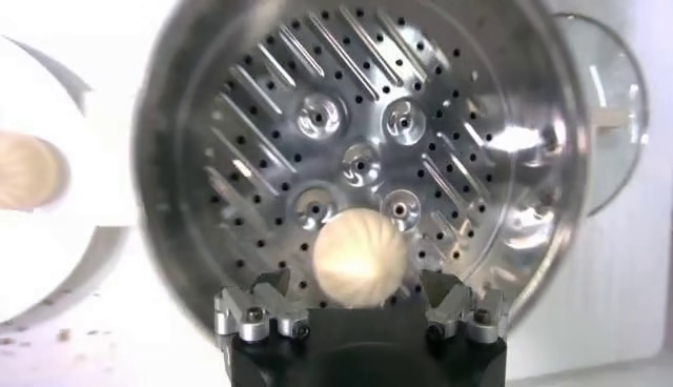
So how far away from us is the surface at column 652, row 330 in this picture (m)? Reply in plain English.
The surface at column 652, row 330 is at a depth of 0.583 m.

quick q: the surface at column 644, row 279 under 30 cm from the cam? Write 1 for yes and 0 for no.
0

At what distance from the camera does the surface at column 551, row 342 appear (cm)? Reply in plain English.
The depth of the surface at column 551, row 342 is 54.2 cm.

